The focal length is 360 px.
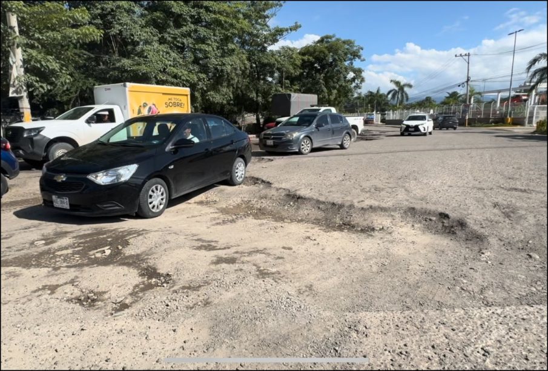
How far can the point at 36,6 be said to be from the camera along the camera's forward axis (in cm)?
1232

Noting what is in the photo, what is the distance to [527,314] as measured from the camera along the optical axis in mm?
2688

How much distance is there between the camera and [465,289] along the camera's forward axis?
3.10 m

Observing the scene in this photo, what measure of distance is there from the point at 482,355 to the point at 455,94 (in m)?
73.8

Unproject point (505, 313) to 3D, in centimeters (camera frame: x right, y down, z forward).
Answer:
(174, 96, 271)

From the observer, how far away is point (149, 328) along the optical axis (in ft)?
8.43

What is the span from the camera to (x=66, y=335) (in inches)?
97.5

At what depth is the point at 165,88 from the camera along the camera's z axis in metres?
13.4

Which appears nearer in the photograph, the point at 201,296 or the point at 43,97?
the point at 201,296

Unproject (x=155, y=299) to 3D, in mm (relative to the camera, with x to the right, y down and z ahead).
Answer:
(-981, 941, 2980)

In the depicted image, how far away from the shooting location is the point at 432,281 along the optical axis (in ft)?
10.7

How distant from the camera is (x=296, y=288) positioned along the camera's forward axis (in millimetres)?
3168

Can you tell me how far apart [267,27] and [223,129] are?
19.6 meters

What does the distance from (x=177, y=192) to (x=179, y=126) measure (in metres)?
1.12

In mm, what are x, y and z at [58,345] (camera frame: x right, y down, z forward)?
(-1399, 1041, 2340)

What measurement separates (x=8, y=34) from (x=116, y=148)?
27.2ft

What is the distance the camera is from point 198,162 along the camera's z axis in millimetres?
6262

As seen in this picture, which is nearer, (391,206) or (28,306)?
(28,306)

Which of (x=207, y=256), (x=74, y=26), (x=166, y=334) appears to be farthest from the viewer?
(x=74, y=26)

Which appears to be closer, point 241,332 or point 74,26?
point 241,332

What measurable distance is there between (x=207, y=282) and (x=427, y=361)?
1866mm

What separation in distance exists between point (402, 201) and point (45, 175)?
5.36 meters

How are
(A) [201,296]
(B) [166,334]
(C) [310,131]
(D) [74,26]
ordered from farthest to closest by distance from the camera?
(D) [74,26], (C) [310,131], (A) [201,296], (B) [166,334]
